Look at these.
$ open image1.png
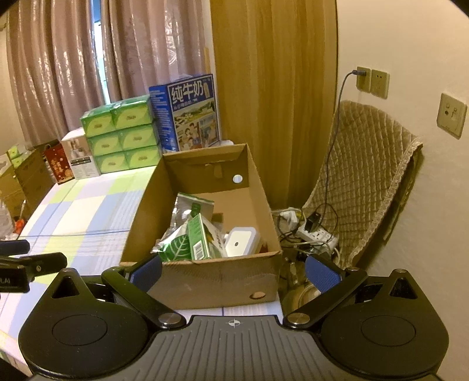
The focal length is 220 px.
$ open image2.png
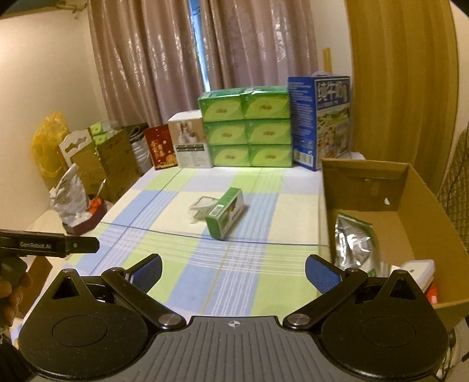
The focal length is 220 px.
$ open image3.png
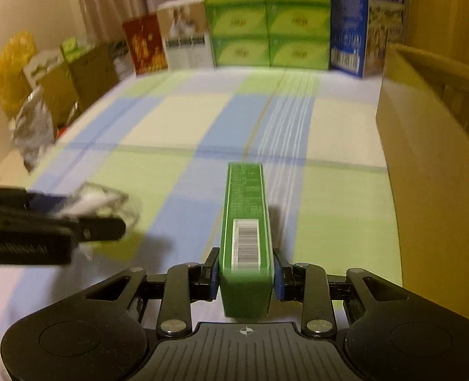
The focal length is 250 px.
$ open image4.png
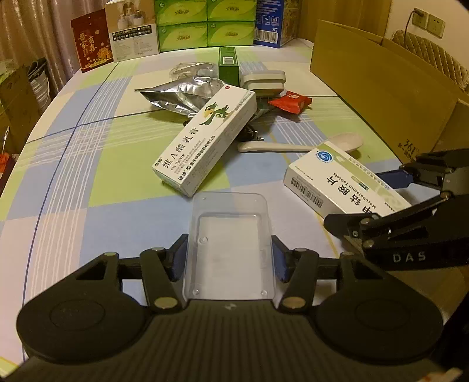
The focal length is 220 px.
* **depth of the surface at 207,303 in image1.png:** 31.3 cm
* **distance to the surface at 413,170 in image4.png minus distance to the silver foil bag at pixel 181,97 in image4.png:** -11.4 cm
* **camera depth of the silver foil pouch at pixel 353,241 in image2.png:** 29.3 cm
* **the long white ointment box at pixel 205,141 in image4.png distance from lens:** 19.0 cm
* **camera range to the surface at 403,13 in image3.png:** 39.1 cm
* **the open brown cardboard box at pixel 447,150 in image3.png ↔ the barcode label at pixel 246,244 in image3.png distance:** 13.6 cm
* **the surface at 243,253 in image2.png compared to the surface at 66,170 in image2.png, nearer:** the surface at 243,253 in image2.png
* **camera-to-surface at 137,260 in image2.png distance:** 43.3 cm
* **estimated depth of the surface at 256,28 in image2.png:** 111.9 cm
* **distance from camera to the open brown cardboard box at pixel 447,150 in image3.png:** 11.2 cm
